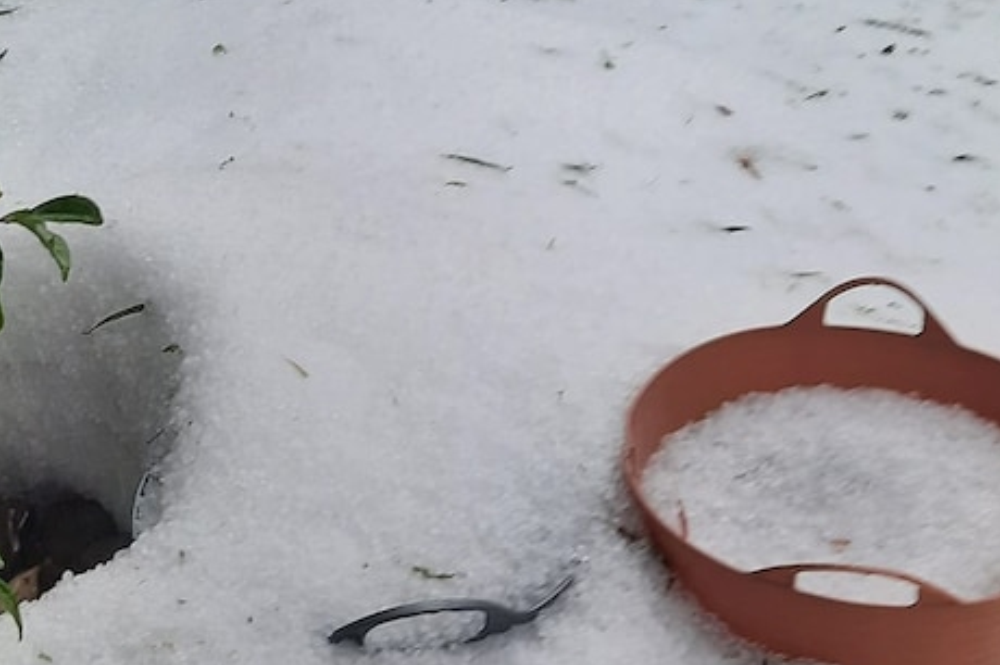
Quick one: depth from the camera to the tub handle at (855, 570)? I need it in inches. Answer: 68.2
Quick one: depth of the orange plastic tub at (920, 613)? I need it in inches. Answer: 68.5
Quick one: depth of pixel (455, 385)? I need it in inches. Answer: 84.6
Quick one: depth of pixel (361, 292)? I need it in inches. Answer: 89.8
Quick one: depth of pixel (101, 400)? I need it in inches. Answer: 92.5
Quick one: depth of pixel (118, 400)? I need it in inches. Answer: 91.7
